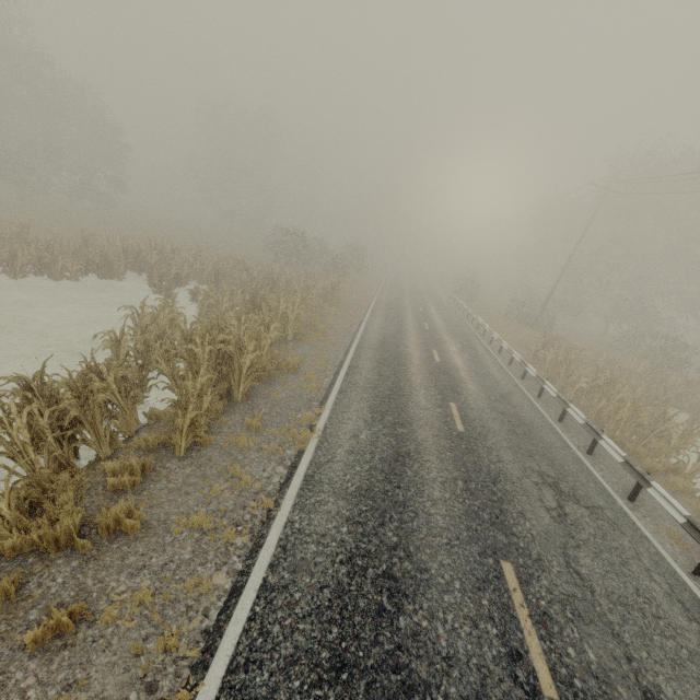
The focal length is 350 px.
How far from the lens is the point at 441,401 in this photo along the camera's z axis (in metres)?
11.0

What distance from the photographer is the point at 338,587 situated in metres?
4.63

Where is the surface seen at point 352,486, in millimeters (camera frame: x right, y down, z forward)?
(51, 2547, 6547)

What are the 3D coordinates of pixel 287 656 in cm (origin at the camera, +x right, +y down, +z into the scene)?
(-68, 333, 379)

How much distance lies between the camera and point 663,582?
6066 mm

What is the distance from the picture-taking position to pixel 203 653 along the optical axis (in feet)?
12.4

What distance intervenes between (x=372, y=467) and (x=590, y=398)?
12.3 meters

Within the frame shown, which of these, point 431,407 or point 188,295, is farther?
point 188,295

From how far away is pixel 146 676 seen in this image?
11.6 feet

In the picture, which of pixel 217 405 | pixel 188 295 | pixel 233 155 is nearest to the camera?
pixel 217 405

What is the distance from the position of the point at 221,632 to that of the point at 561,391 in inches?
651

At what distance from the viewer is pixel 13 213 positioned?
2555 centimetres

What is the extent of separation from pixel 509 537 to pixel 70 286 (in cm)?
1943

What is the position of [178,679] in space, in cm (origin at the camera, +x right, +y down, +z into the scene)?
(-174, 335, 355)

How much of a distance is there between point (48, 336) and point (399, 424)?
1172cm

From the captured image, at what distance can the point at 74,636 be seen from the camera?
146 inches

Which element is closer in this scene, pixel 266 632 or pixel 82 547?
pixel 266 632

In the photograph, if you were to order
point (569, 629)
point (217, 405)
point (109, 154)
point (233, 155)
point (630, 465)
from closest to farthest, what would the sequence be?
point (569, 629) → point (217, 405) → point (630, 465) → point (109, 154) → point (233, 155)

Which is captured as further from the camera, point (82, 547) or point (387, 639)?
point (82, 547)
